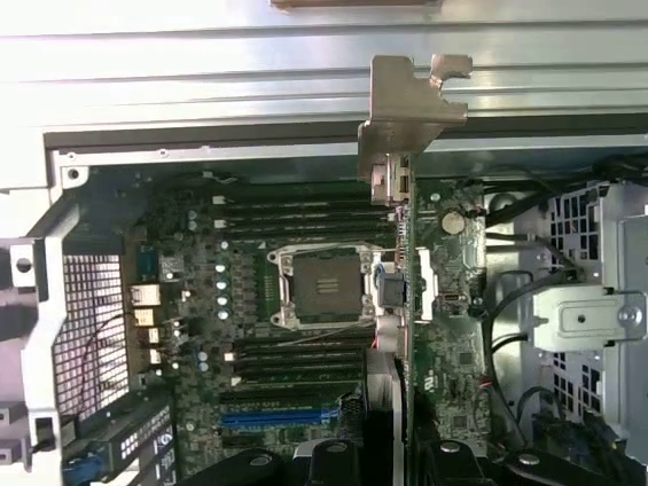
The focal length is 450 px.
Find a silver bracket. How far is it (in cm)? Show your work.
Position in the image: (579, 318)
Edge pixels: (535, 318), (646, 318)
Span in pixels = 646 - 535 = 111 px
True span ~ 8.3 cm
Depth = focal length * true span / span in pixels = 450 * 8.3 / 111 = 33.6 cm
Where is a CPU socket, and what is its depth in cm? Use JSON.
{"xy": [327, 289], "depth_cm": 40.0}
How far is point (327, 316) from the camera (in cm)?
40.1
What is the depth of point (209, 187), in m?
0.386
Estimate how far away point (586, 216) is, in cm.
35.0
